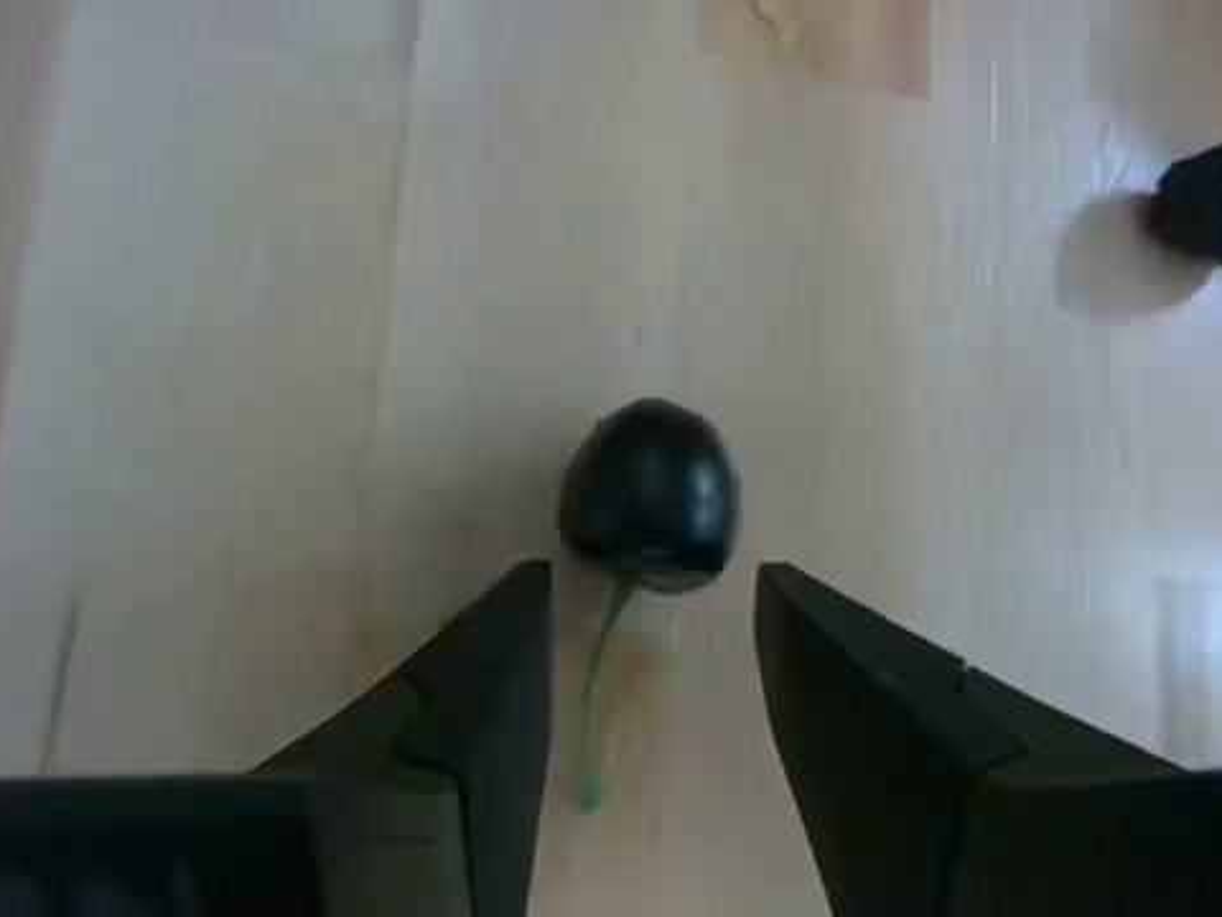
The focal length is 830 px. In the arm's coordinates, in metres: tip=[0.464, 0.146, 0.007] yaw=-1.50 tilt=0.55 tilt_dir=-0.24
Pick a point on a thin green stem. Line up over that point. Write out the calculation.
Thin green stem: at (591, 696)
Spot straight below the gripper: (674, 596)
Error right in the image ~ -0.009 m
Error up in the image ~ -0.014 m
Image right, in the arm's axes = (cos(yaw), sin(yaw)) = (cos(-1.50), sin(-1.50)) = (0.071, -0.997)
Image up, in the arm's axes = (-sin(yaw), cos(yaw)) = (0.997, 0.071)
Move = error right * image right + error up * image up = -0.009 * (0.071, -0.997) + (-0.014) * (0.997, 0.071) = (-0.015, 0.008) m
Target = tip + move = (0.464, 0.146) + (-0.015, 0.008) = (0.449, 0.154) m
Length of the move = sqrt((-0.015)**2 + 0.008**2) = 0.017 m
Lined up before moving (within 0.02 m)? 0.017 < 0.02, so yes
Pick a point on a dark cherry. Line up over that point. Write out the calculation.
Dark cherry: at (653, 490)
Spot straight below the gripper: (674, 596)
Error right in the image ~ -0.005 m
Error up in the image ~ 0.012 m
Image right, in the arm's axes = (cos(yaw), sin(yaw)) = (cos(-1.50), sin(-1.50)) = (0.071, -0.997)
Image up, in the arm's axes = (-sin(yaw), cos(yaw)) = (0.997, 0.071)
Move = error right * image right + error up * image up = -0.005 * (0.071, -0.997) + 0.012 * (0.997, 0.071) = (0.012, 0.006) m
Target = tip + move = (0.464, 0.146) + (0.012, 0.006) = (0.476, 0.152) m
Length of the move = sqrt(0.012**2 + 0.006**2) = 0.013 m
Lined up before moving (within 0.02 m)? 0.013 < 0.02, so yes
